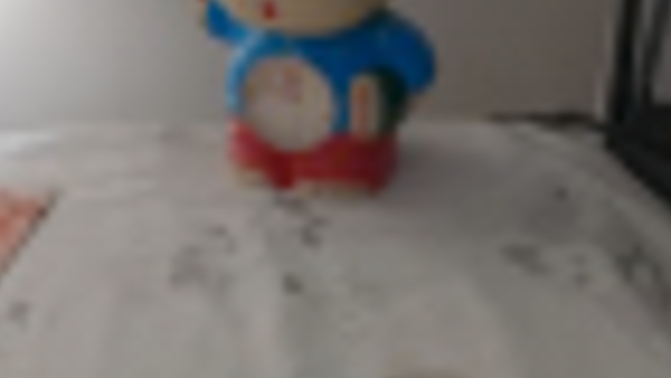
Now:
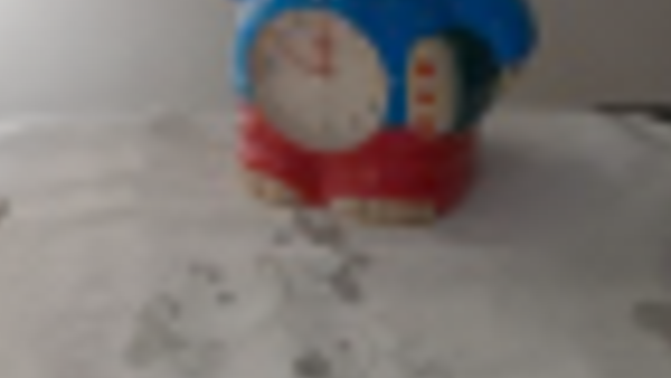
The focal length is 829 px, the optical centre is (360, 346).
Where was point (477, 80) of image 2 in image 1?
[395, 100]
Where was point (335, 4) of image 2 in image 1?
[301, 53]
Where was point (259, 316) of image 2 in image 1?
[255, 256]
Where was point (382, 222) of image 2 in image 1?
[332, 196]
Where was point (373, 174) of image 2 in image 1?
[326, 165]
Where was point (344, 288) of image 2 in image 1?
[309, 238]
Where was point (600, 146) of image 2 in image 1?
[488, 144]
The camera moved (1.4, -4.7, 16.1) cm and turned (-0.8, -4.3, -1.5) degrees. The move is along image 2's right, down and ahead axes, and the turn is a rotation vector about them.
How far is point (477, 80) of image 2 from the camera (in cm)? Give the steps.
Match in image 1: (395, 100)
Lens distortion: too large to triangulate
Depth ≈ 32.1 cm
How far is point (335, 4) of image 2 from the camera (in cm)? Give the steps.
Match in image 1: (301, 53)
Lens distortion: too large to triangulate
Depth ≈ 30.3 cm
